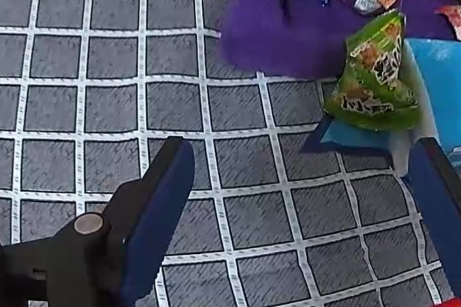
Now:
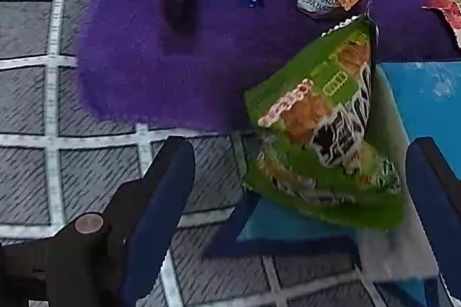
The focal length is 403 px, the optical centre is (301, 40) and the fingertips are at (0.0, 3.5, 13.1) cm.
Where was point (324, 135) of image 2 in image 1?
[379, 66]
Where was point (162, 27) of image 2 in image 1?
[280, 13]
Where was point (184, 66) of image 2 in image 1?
[294, 35]
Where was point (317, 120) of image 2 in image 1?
[376, 57]
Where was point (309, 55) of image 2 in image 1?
[370, 28]
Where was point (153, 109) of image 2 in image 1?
[271, 62]
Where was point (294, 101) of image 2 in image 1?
[365, 47]
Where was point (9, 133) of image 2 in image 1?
[174, 74]
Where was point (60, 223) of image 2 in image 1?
[209, 130]
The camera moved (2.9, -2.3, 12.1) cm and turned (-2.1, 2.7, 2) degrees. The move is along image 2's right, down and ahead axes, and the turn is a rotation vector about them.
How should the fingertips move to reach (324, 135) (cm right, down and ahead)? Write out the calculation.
In image 1: (379, 66)
Lens distortion: small
With the camera's turn undone = (379, 66) rotated by (2.1, -2.7, -2) degrees = (360, 49)
Disparity in y = 49 - 135 = -86 px
Pixels from centre = 49 - 40 = 9 px
Depth = (focal length * move down - pixels from centre * move ahead) / disparity = (403 * (-2.3) - 9 * 12.1) / (-86) = (-926.9 - 108.9) / (-86) = -1035.8 / (-86) = 12.0 cm
Right of the camera = (x - centre x) * depth / focal length = (324 - 301) * 12.0 / 403 = 0.7 cm
Down from the camera = (y - centre y) * depth / focal length = (135 - 40) * 12.0 / 403 = 2.8 cm
From the fingertips = (right, down, depth) - fingertips = (0.7, 2.8, 12.0) - (0.0, 3.5, 13.1) = (0.7, -0.7, -1.1) cm
Between the fingers? yes
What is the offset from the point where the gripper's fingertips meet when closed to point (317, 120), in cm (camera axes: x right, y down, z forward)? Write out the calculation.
In image 1: (376, 57)
Lens distortion: small
With the camera's turn undone = (376, 57) rotated by (2.1, -2.7, -2) degrees = (357, 40)
Disparity in y = 40 - 120 = -80 px
Pixels from centre = 40 - 40 = 0 px
Depth = (focal length * move down - pixels from centre * move ahead) / disparity = (403 * (-2.3) - 0 * 12.1) / (-80) = (-926.9 - 0) / (-80) = -926.9 / (-80) = 11.6 cm
Right of the camera = (x - centre x) * depth / focal length = (317 - 301) * 11.6 / 403 = 0.5 cm
Down from the camera = (y - centre y) * depth / focal length = (120 - 40) * 11.6 / 403 = 2.3 cm
From the fingertips = (right, down, depth) - fingertips = (0.5, 2.3, 11.6) - (0.0, 3.5, 13.1) = (0.5, -1.2, -1.5) cm
Between the fingers? maybe
